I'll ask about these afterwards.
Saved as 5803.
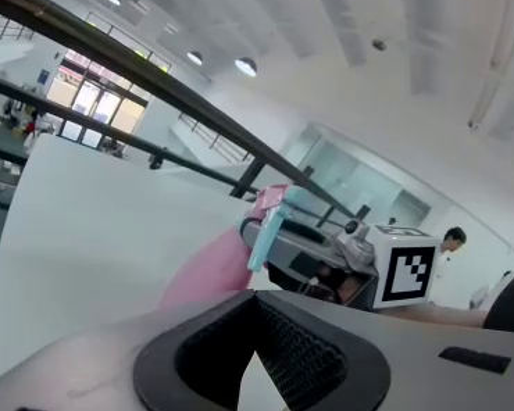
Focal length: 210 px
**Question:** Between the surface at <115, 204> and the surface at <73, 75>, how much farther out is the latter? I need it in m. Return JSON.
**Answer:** {"estimate_m": 4.47}

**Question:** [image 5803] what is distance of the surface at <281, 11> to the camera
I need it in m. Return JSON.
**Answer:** {"estimate_m": 3.58}

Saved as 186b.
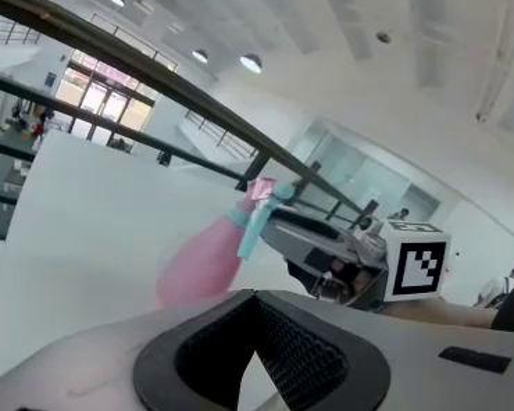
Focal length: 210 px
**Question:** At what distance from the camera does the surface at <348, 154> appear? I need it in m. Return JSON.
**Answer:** {"estimate_m": 5.92}

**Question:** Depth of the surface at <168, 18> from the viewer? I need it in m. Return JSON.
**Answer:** {"estimate_m": 4.52}

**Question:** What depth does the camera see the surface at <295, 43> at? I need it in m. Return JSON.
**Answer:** {"estimate_m": 4.68}

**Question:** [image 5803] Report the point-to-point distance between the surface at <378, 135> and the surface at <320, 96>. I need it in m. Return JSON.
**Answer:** {"estimate_m": 1.74}

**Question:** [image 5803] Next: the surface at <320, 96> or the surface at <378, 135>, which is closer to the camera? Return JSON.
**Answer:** {"estimate": "surface at <378, 135>"}

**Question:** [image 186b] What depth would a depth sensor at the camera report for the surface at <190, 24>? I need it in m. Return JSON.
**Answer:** {"estimate_m": 4.99}

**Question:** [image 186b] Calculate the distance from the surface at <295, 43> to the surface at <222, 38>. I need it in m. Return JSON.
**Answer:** {"estimate_m": 2.77}

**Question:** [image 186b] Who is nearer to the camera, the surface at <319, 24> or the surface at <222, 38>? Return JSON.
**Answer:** {"estimate": "surface at <319, 24>"}

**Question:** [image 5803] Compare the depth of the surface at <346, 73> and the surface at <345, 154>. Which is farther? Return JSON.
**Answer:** {"estimate": "surface at <345, 154>"}

